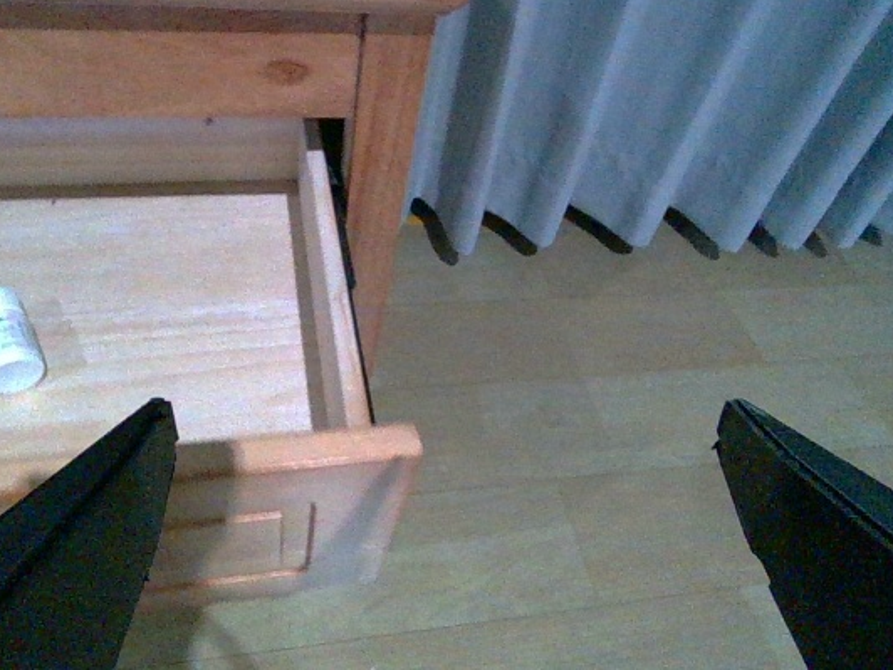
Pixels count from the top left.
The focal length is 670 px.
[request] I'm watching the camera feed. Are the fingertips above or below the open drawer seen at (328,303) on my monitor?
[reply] Below
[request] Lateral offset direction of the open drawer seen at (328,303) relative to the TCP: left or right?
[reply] Left
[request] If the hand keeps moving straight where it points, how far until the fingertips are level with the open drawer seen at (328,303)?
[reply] 20.9 cm
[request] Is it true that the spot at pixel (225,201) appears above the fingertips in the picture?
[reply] Yes
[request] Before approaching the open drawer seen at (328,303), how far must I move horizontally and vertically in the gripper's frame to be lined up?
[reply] 3.9 cm left, then 11.1 cm down
